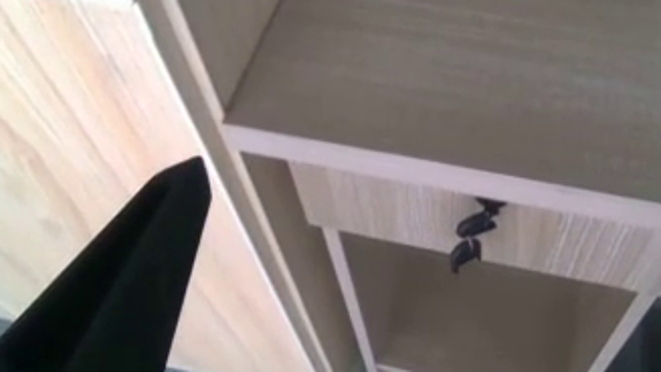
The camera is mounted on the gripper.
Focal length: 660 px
- how far away is the point at (486, 286) from the camera in this shot
Measure in mm.
- About 939mm.
- How far does the camera sit from the point at (156, 87)? Measure in mm.
- About 388mm.
- Which of these is closer to the viewer: the point at (65, 122) or the point at (611, 130)?
- The point at (611, 130).
- Distance of the point at (63, 79) from the lens? Measure in mm.
- About 408mm.
- What distance separates the point at (370, 57) from the camera? Measure in mm.
- About 435mm.
- Is the point at (21, 83) less than 1000mm away from where the picture was taken? Reply YES or NO.
- YES.
